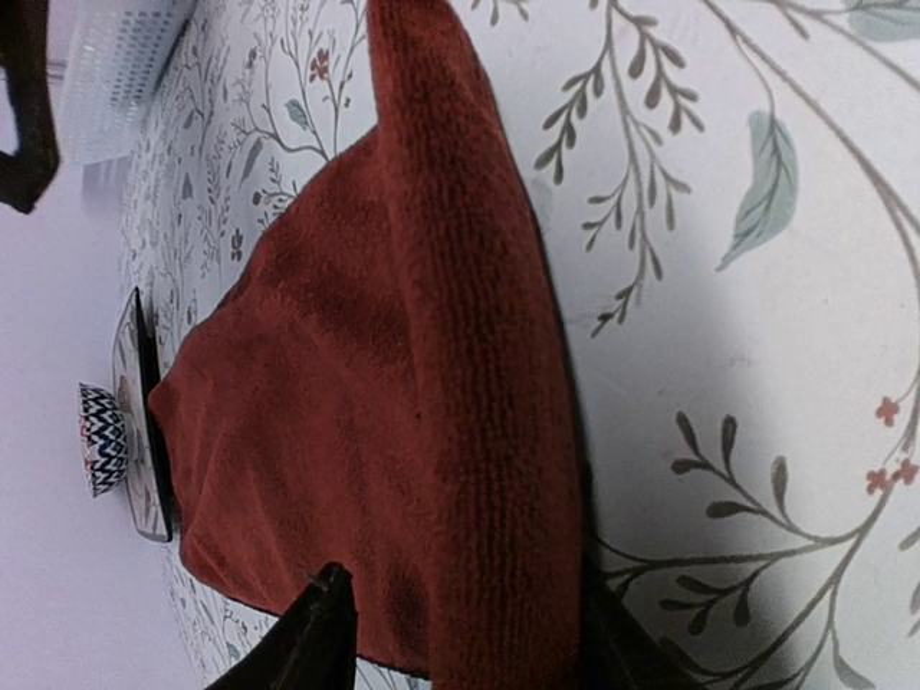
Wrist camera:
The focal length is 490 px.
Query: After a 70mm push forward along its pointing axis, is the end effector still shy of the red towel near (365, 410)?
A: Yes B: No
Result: B: No
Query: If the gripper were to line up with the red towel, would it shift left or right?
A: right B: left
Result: B: left
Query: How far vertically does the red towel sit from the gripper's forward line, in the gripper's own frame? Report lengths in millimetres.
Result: up 16mm
